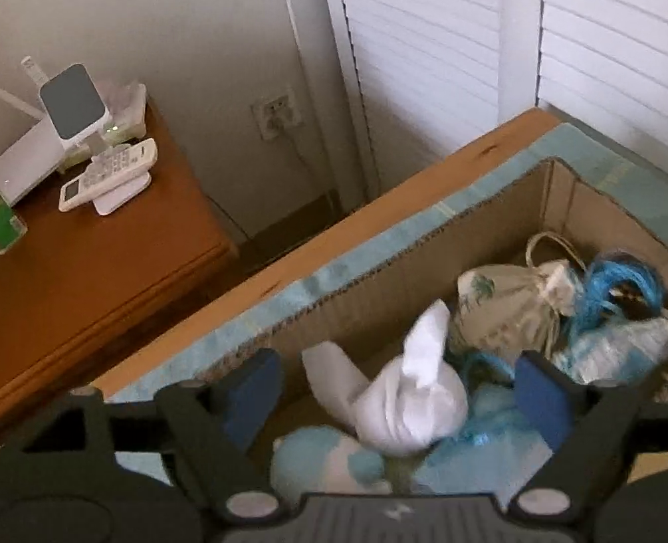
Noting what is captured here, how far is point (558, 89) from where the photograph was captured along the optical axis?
388 millimetres

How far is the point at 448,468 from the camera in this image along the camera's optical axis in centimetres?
19.3

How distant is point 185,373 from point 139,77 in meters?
0.581

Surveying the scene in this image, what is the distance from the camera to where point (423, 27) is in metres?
0.569

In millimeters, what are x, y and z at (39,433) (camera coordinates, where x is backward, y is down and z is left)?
(-84, 33, 61)

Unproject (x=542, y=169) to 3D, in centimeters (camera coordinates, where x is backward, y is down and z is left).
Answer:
(-25.2, -5.6, -11.5)

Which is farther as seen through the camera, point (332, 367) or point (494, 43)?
point (494, 43)

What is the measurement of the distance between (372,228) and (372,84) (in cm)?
53.0

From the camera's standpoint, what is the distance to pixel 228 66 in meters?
0.770

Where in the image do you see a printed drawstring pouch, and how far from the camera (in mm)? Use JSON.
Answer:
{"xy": [513, 310], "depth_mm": 238}

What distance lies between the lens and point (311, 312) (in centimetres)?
22.8

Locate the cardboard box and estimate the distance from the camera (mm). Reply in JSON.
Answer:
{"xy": [563, 201], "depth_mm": 259}

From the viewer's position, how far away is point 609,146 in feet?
1.218

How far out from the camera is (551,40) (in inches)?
14.22

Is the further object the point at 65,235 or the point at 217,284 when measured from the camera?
the point at 65,235

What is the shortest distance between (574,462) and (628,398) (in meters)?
0.028

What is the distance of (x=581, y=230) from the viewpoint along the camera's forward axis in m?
0.258

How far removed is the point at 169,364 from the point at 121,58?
56.6 centimetres
